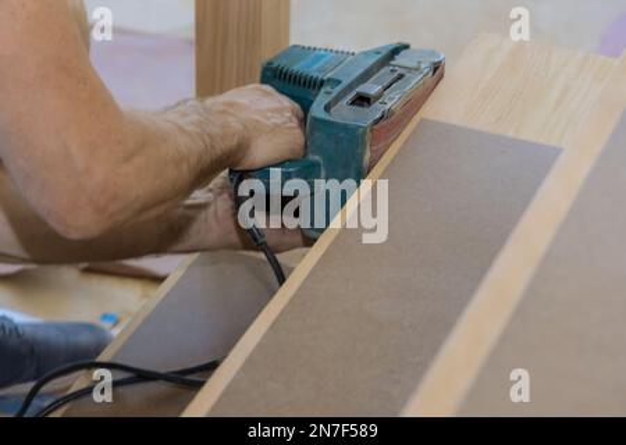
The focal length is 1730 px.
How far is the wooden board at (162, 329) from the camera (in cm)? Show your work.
Edges: (61, 414), (263, 257)
Physical size ~ 32.2 cm
Size in pixels = sqrt((263 - 61)**2 + (414 - 257)**2) = 256 px
Depth = focal length * physical size / size in pixels = 1730 * 32.2 / 256 = 217.6 cm
